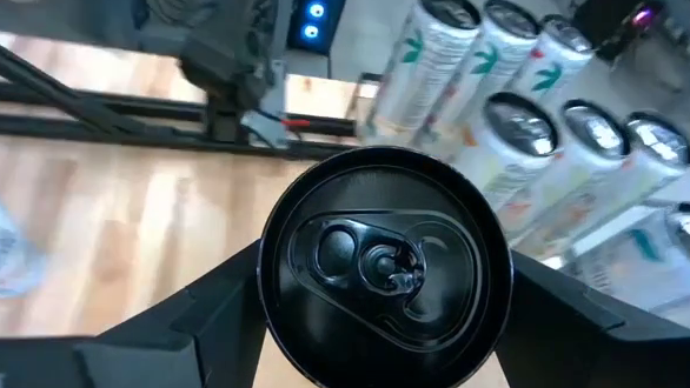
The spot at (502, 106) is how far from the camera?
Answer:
The spot at (502, 106) sits 9.6 inches from the camera.
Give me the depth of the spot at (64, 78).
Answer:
The photo places the spot at (64, 78) at a depth of 21.2 inches.
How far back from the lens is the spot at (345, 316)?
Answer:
The spot at (345, 316) is at a depth of 3.4 inches.
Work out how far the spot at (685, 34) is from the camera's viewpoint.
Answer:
The z-distance from the camera to the spot at (685, 34) is 106.6 inches.
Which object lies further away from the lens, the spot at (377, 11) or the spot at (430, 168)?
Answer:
Between the spot at (377, 11) and the spot at (430, 168), the more distant from the lens is the spot at (377, 11).
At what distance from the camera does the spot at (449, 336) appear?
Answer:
The spot at (449, 336) has a depth from the camera of 3.3 inches.
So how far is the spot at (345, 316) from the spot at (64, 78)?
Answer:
Taking depth into account, the spot at (345, 316) and the spot at (64, 78) are 25.0 inches apart.
